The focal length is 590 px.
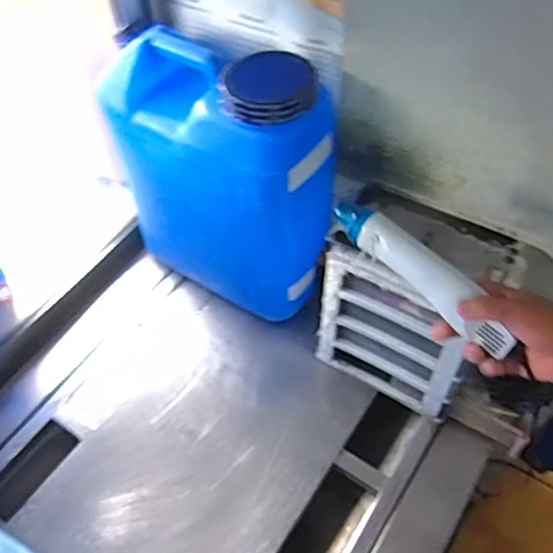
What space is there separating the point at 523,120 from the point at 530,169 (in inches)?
2.28

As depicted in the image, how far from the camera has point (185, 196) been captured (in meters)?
0.818

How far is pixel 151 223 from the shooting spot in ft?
3.120

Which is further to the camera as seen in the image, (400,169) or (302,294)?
(302,294)

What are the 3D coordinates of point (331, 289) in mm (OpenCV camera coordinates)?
(74, 18, 792)

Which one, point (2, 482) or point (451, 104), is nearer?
point (451, 104)

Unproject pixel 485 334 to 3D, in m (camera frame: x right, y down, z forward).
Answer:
(0.197, 0.055, 0.554)

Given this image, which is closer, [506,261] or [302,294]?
[506,261]

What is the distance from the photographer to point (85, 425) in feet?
2.951

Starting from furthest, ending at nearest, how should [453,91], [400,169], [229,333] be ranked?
[229,333], [400,169], [453,91]

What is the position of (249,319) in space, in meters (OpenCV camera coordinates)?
(-0.045, 0.072, 0.992)

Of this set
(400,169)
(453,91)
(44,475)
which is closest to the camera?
(453,91)

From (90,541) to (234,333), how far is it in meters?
0.368

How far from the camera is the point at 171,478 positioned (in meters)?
0.836

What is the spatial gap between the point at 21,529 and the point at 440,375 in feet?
1.981

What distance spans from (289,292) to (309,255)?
0.295ft

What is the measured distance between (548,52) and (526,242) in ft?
0.806

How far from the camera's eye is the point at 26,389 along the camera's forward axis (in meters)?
1.012

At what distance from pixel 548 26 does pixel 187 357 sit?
0.671 m

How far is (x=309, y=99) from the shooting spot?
27.62 inches

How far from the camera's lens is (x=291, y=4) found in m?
0.760

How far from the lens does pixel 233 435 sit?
0.862 meters

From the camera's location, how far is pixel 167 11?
0.886m
